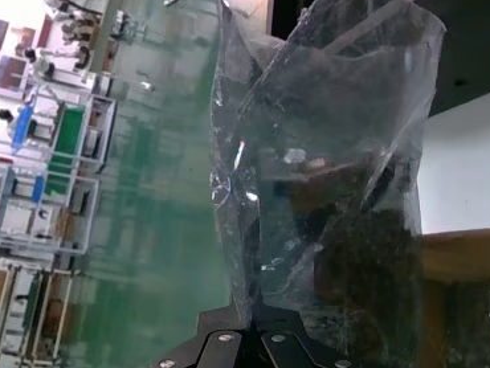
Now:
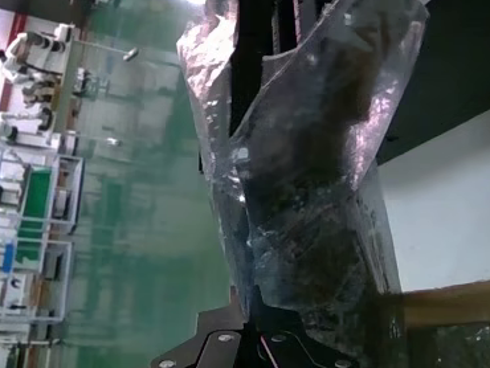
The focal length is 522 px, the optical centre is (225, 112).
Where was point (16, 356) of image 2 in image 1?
[39, 282]
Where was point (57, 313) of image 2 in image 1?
[80, 246]
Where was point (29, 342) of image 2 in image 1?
[53, 270]
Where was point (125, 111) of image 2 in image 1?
[160, 58]
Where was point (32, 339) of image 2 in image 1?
[55, 268]
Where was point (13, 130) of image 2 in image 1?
[50, 66]
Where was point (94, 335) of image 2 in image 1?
[114, 271]
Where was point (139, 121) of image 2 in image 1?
[174, 68]
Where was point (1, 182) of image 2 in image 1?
[36, 116]
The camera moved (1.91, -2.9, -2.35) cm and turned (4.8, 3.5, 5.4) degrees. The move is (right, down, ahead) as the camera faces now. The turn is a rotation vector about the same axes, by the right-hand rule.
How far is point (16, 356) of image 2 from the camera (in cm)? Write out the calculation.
In image 1: (39, 282)
Lens distortion: small
Without the rotation = (39, 282) rotated by (-4.8, -3.5, -5.4) degrees = (15, 356)
Shift in x = 15 - 16 = -1 px, too small to triangulate
Depth by eye ≈ 581.3 cm
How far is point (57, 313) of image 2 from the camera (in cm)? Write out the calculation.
In image 1: (80, 246)
Lens distortion: small
Without the rotation = (80, 246) rotated by (-4.8, -3.5, -5.4) degrees = (57, 312)
Shift in y = 312 - 313 = -1 px, too small to triangulate
Depth by eye ≈ 609.2 cm
